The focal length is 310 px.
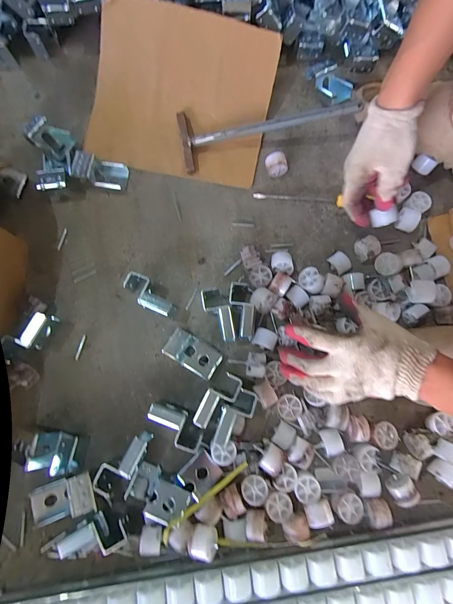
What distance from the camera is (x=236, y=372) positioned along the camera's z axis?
0.48 m

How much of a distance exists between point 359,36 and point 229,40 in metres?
0.23

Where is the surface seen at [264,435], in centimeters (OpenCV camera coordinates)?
(5.5, 19.5, 45.0)

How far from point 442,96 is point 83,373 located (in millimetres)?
677

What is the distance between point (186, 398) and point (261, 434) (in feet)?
0.40

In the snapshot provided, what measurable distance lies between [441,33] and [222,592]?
661 mm

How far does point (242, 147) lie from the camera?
54.6 cm

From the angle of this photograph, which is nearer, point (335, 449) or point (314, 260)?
point (335, 449)

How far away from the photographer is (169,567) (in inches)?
15.74

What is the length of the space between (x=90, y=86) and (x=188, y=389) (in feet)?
1.91

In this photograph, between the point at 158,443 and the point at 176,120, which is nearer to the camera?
the point at 158,443

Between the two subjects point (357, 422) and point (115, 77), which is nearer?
point (357, 422)

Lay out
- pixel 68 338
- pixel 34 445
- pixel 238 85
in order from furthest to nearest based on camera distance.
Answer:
1. pixel 238 85
2. pixel 68 338
3. pixel 34 445

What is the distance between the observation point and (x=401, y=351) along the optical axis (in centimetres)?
35.5

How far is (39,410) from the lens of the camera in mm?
449

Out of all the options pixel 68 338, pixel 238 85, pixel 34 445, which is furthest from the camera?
pixel 238 85

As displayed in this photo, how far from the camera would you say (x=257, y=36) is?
50.9cm

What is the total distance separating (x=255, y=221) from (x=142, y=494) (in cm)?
44.5

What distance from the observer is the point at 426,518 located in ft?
1.41

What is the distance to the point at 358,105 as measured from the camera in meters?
0.49

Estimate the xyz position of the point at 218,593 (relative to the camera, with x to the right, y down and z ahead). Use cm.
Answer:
(-1.0, 35.0, 37.0)

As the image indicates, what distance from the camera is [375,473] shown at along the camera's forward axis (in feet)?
1.38

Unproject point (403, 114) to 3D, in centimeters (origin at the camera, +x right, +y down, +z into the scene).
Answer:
(20.5, -21.8, 35.6)
